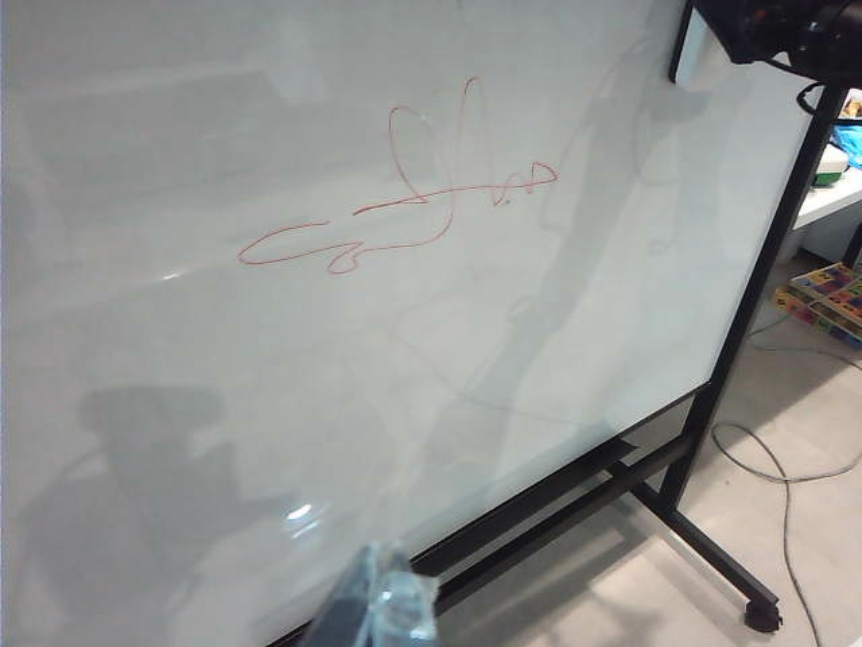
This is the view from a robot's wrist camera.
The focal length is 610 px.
how far till the fingertips are even with the board near (201, 135)
(Unit: millimetres)
324 mm

Can you confirm the board near (201, 135) lies to the right of the end effector? Write 1 for yes and 0 for no.
0

What is the fingertip distance to the writing near (406, 202)? (Unit: millimetres)
422 mm

